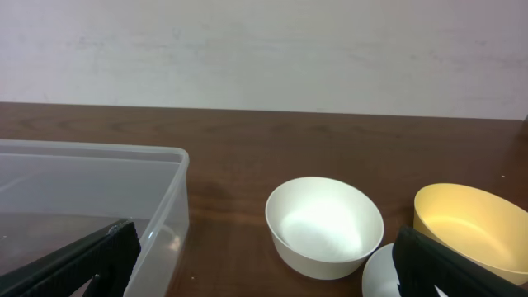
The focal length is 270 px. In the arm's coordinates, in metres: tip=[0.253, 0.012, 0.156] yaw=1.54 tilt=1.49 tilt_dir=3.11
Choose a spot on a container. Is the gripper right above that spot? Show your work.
Container: at (323, 217)
Spot straight below the gripper: below the image
Gap right in the image ~ 0.069 m
Gap up in the image ~ 0.180 m
Image right, in the arm's axes = (cos(yaw), sin(yaw)) = (cos(1.54), sin(1.54)) = (0.031, 1.000)
Image up, in the arm's axes = (-sin(yaw), cos(yaw)) = (-1.000, 0.031)
Move = gap right * image right + gap up * image up = 0.069 * (0.031, 1.000) + 0.180 * (-1.000, 0.031) = (-0.178, 0.075) m
New position = tip + move = (0.253, 0.012) + (-0.178, 0.075) = (0.075, 0.087) m
Length of the move = sqrt((-0.178)**2 + 0.075**2) = 0.193 m
Lined up (within 0.02 m)? 0.193 >= 0.02, so no
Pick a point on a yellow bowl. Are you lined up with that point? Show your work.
Yellow bowl: at (466, 218)
Spot straight below the gripper: below the image
Gap right in the image ~ 0.244 m
Gap up in the image ~ 0.177 m
Image right, in the arm's axes = (cos(yaw), sin(yaw)) = (cos(1.54), sin(1.54)) = (0.031, 1.000)
Image up, in the arm's axes = (-sin(yaw), cos(yaw)) = (-1.000, 0.031)
Move = gap right * image right + gap up * image up = 0.244 * (0.031, 1.000) + 0.177 * (-1.000, 0.031) = (-0.169, 0.249) m
New position = tip + move = (0.253, 0.012) + (-0.169, 0.249) = (0.084, 0.261) m
Length of the move = sqrt((-0.169)**2 + 0.249**2) = 0.301 m
Lined up (within 0.02 m)? 0.301 >= 0.02, so no
